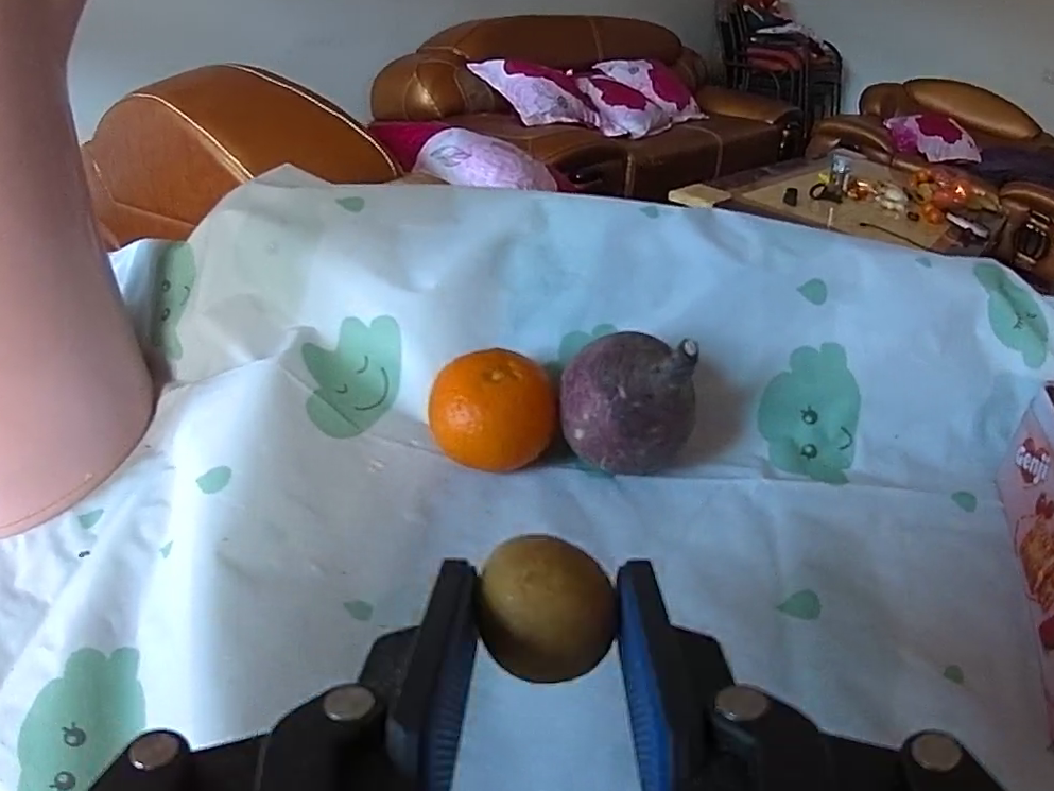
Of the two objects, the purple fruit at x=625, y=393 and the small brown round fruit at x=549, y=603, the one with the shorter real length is the small brown round fruit.
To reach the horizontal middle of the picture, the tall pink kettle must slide right.
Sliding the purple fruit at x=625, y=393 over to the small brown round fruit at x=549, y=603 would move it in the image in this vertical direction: down.
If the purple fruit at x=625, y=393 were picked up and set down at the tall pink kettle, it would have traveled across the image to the left.
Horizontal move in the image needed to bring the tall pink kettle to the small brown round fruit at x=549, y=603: right.
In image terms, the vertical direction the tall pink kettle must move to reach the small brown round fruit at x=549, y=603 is down.
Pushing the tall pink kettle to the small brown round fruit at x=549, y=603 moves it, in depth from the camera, closer
